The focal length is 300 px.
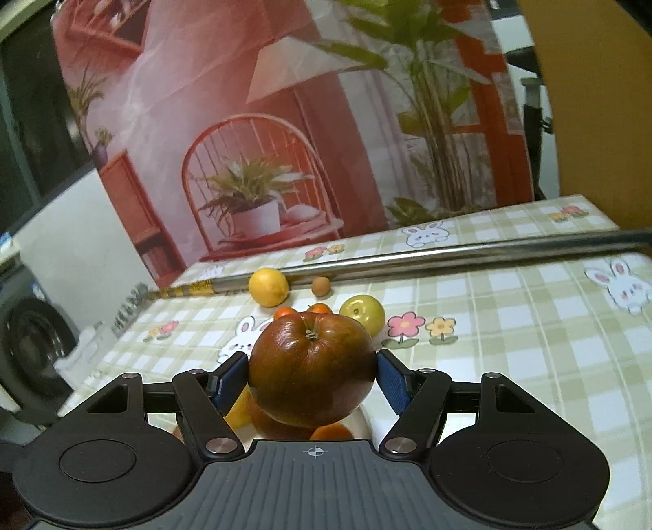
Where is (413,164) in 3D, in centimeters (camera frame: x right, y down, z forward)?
(22.7, -27.5, 62.8)

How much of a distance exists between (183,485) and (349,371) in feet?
0.293

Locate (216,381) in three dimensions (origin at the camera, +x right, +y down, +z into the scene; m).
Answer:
(-0.035, 0.035, 0.102)

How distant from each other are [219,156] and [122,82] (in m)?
0.429

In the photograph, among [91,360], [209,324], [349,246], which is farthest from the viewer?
[91,360]

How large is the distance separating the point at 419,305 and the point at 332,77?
0.532 metres

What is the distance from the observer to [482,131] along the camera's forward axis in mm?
532

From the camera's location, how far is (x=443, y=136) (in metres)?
0.570

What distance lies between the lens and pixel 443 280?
1.133 ft

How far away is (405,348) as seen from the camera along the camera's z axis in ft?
0.930

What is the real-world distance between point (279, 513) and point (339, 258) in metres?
0.471

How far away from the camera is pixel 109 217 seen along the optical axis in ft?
3.946

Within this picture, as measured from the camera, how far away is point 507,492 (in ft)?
0.122

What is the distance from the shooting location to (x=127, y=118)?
0.687 m

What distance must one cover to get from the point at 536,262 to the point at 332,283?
28.0 centimetres

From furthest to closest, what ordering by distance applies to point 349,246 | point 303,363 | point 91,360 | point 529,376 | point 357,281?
1. point 91,360
2. point 349,246
3. point 357,281
4. point 529,376
5. point 303,363

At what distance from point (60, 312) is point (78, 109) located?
107.8 centimetres

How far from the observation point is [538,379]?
18.8 cm

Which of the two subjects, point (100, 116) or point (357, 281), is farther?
point (100, 116)

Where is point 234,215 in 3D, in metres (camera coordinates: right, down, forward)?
(-0.219, -0.194, 0.811)

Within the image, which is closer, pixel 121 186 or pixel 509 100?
pixel 509 100

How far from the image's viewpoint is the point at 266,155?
695mm

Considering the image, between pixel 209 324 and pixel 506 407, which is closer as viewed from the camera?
pixel 506 407
